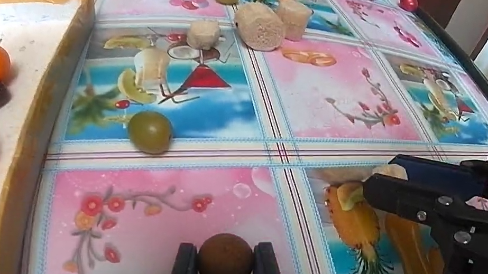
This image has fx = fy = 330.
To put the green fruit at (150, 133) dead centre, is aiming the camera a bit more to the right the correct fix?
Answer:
No.
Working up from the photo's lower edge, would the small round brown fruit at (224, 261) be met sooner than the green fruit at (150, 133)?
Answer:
Yes.
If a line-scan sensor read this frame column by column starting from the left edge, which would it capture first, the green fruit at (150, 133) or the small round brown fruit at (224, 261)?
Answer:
The green fruit.
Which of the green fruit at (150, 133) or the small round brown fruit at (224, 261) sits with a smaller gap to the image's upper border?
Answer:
The green fruit.
